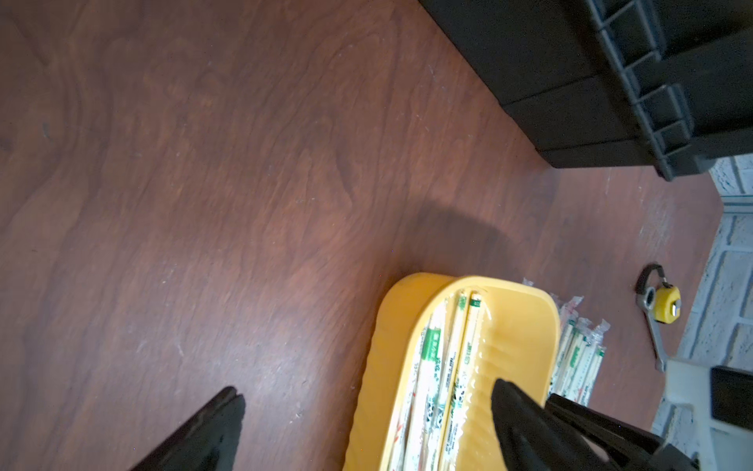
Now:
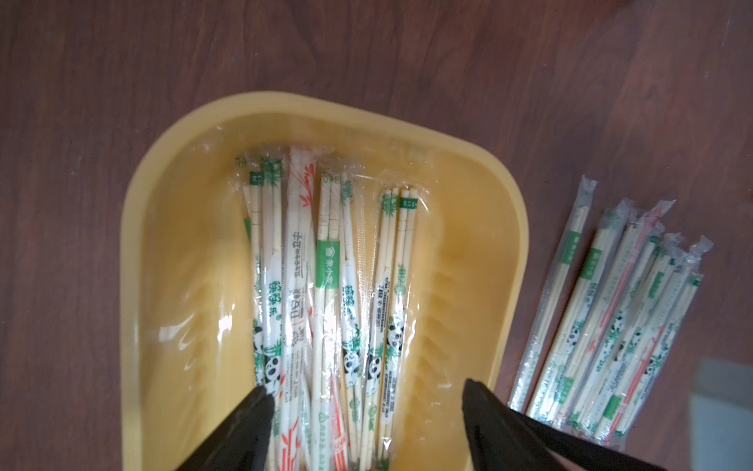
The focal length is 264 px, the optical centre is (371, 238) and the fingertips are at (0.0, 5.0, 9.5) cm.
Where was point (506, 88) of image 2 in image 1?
[474, 219]
